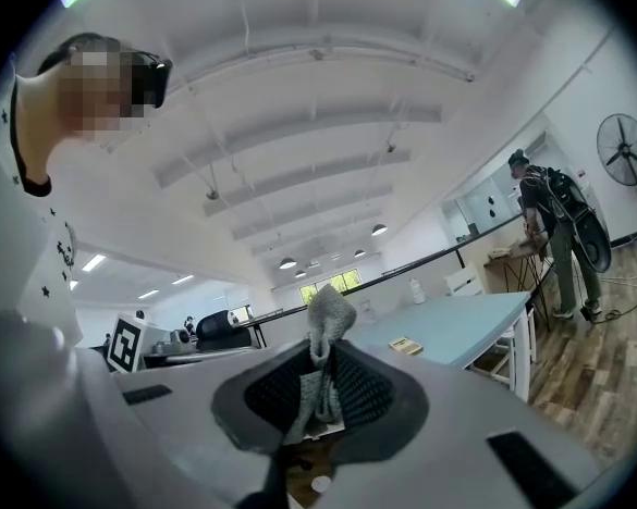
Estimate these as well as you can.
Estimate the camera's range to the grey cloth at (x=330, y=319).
~9.9cm
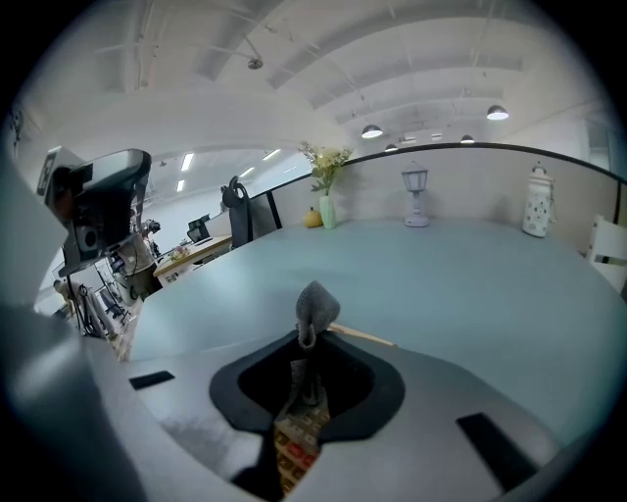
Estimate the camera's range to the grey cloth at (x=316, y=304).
~10.3cm
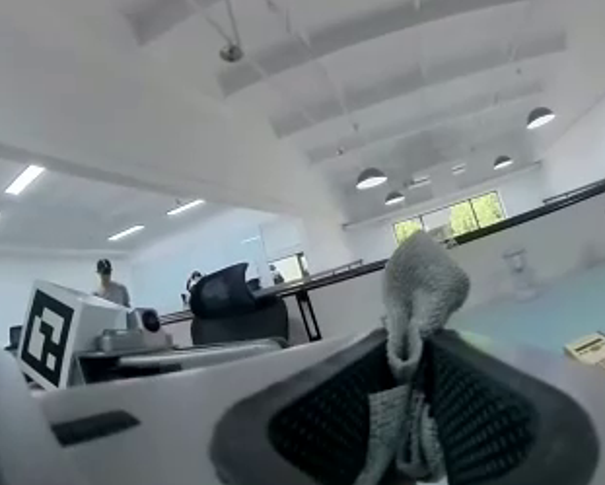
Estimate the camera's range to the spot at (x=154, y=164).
~290.2cm
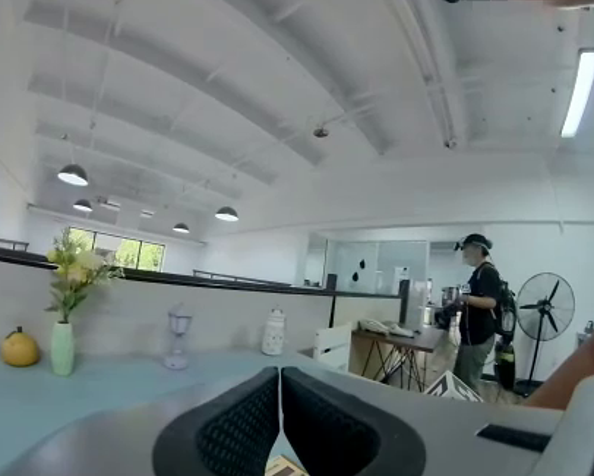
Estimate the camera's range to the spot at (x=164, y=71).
~230.1cm
